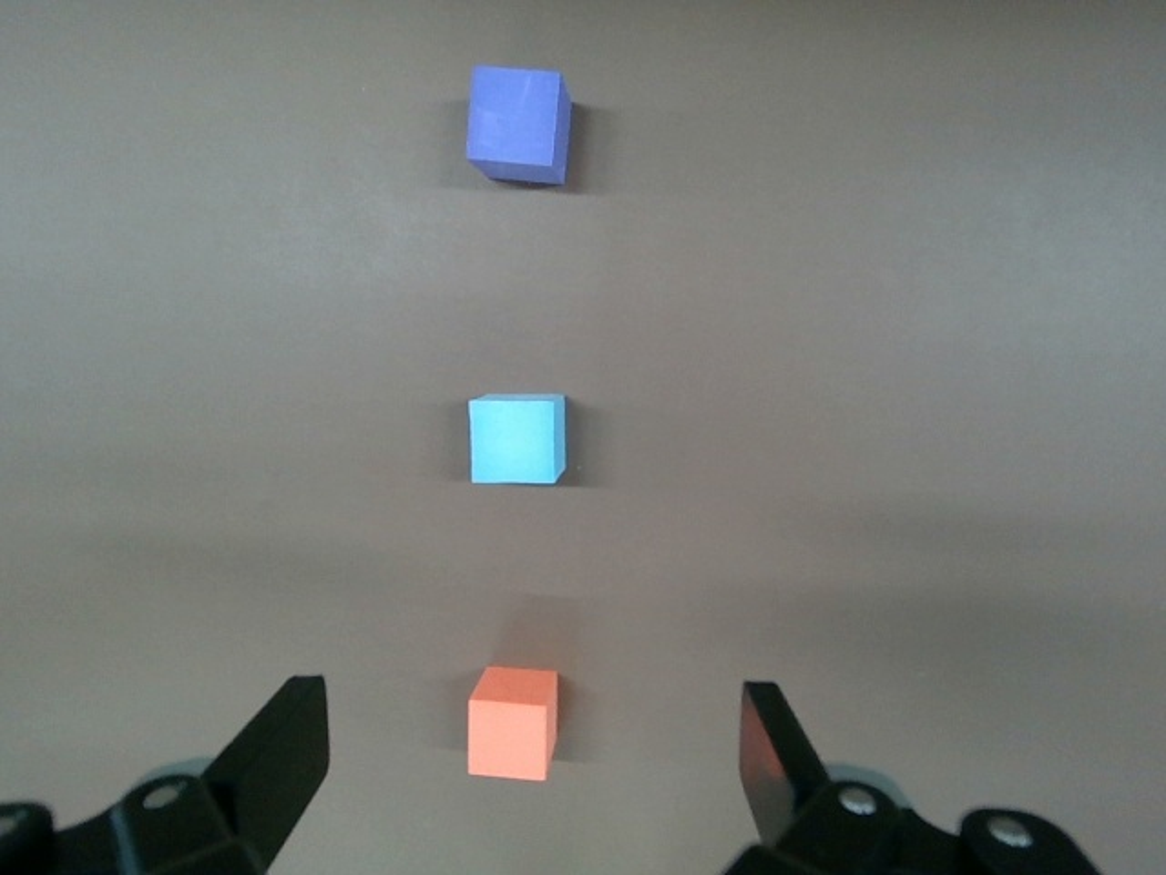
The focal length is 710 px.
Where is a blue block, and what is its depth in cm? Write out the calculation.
Position in the image: (520, 442)
Opposite edges: (518, 394), (518, 483)
Size in pixels = 483 - 394 = 89 px
Actual size ≈ 6.4 cm
Depth = focal length · actual size / size in pixels = 710 · 6.4 / 89 = 51.1 cm
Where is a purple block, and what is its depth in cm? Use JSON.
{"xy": [520, 124], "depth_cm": 46.6}
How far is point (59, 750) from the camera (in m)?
0.64
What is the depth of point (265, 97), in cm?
53.7
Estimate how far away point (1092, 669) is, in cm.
54.5
